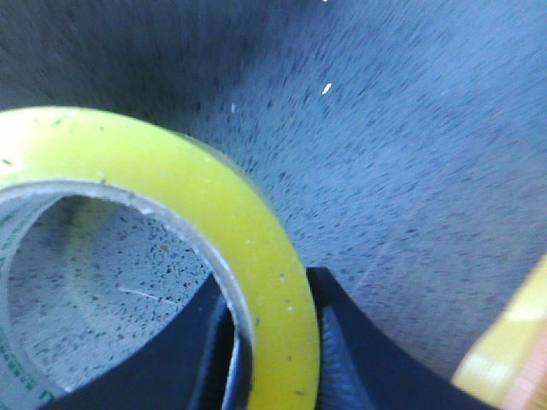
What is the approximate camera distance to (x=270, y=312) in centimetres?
9.3

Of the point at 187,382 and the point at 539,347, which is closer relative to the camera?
the point at 187,382

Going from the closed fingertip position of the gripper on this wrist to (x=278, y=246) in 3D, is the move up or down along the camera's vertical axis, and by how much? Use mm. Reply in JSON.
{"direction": "up", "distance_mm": 20}

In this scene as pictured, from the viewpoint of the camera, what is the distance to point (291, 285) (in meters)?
0.09

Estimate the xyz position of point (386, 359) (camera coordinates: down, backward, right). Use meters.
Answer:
(0.027, -0.069, 0.019)

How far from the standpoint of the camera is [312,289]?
103mm

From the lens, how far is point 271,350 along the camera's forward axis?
0.09 m

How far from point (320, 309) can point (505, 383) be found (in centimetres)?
8.6

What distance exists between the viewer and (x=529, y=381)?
0.14m

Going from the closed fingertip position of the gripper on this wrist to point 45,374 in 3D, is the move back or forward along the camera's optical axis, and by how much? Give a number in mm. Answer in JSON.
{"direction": "forward", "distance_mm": 20}

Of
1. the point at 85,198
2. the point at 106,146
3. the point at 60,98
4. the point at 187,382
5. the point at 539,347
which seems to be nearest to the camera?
the point at 187,382

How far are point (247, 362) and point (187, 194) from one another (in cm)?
3.9

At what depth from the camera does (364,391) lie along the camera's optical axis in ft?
0.20

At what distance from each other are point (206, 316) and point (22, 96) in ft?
0.57

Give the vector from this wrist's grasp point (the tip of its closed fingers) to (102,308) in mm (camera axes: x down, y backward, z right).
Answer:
(14, -56, -71)

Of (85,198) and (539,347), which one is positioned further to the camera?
(85,198)

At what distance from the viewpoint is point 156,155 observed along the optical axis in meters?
0.09

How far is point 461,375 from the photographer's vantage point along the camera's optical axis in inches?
7.17

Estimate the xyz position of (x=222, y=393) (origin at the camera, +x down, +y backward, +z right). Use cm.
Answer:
(4.5, -9.7, -1.1)

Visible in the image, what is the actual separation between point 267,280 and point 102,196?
0.04 m

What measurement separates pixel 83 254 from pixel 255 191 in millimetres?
106

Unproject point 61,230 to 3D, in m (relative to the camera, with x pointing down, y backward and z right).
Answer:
(0.013, -0.155, -0.076)

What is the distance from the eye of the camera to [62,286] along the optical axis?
16.1 cm

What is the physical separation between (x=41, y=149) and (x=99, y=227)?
96 millimetres

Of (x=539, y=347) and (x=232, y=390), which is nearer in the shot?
(x=232, y=390)

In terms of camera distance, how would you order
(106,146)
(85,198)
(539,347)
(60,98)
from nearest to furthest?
(106,146) → (539,347) → (85,198) → (60,98)

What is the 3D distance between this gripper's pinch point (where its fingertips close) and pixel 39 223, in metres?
0.09
